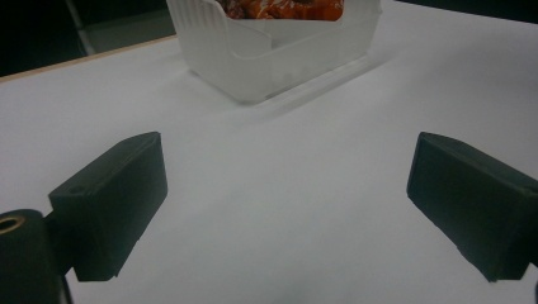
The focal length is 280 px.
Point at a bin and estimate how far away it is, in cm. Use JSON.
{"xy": [254, 57], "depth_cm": 24.4}
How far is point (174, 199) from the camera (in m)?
0.184
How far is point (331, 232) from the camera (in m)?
0.165
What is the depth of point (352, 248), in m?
0.156
